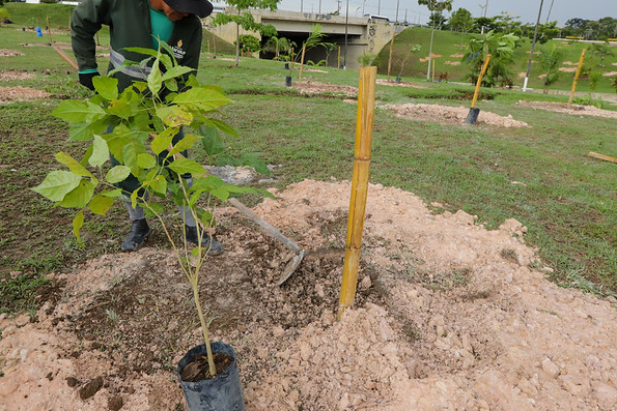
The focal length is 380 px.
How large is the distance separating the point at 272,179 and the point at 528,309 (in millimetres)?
2825

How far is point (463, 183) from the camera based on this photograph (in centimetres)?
473

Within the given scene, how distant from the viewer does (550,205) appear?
427 centimetres

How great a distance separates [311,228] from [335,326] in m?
1.24

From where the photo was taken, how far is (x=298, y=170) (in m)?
4.76

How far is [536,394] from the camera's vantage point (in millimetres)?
1889

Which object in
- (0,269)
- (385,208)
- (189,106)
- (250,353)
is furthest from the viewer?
(385,208)

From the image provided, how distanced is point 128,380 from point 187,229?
133cm

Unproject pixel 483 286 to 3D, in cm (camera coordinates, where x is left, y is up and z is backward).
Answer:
(-124, -57, -276)

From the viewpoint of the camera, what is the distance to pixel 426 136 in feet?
23.2

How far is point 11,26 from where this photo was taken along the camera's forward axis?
2856cm

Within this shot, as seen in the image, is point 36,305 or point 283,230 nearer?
point 36,305

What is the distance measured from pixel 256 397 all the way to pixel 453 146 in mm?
5718

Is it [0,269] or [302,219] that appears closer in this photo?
[0,269]

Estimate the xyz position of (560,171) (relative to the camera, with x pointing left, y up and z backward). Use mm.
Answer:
(-3669, 513, -5596)

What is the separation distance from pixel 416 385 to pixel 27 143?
223 inches

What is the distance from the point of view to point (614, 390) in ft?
6.33

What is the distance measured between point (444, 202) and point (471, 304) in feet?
5.87

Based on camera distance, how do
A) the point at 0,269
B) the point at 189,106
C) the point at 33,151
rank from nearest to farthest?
the point at 189,106
the point at 0,269
the point at 33,151

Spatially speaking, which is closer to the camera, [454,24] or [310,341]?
[310,341]

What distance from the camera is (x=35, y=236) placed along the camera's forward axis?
2.98m

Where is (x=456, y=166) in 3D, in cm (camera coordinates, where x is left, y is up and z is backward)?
(-211, 57, -541)

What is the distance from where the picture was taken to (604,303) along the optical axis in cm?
263
